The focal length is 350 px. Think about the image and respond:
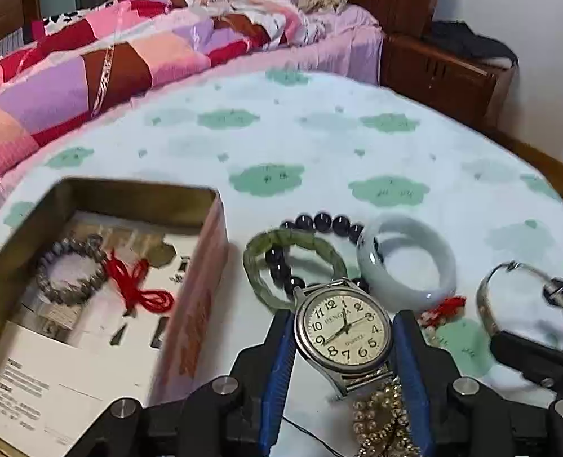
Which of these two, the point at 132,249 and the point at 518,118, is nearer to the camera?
the point at 132,249

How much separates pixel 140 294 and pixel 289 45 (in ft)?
3.691

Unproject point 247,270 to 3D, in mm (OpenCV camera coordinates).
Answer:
(-22, 26, 218)

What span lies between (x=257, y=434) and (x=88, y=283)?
195mm

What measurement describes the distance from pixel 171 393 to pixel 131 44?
0.967 m

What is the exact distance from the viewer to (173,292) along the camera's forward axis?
0.702 feet

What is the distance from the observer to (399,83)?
136.0 cm

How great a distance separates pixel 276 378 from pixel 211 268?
12.9 cm

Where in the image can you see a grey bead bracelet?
[71, 273]

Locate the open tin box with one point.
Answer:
(74,190)

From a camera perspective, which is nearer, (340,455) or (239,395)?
(239,395)

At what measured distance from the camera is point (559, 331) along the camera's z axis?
0.172 m

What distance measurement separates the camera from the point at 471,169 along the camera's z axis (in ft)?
1.002

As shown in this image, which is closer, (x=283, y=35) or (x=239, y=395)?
(x=239, y=395)

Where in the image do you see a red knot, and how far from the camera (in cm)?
(136, 287), 21.6 cm

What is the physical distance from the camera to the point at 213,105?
39.7 centimetres

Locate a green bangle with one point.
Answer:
[263,249]

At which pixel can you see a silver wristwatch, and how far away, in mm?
[343,331], 118 mm

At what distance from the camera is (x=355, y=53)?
4.015ft

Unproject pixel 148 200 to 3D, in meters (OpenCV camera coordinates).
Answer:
(-0.098, -0.020, 0.241)

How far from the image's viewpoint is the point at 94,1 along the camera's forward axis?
2.264 metres

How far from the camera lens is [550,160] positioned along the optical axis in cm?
132.3
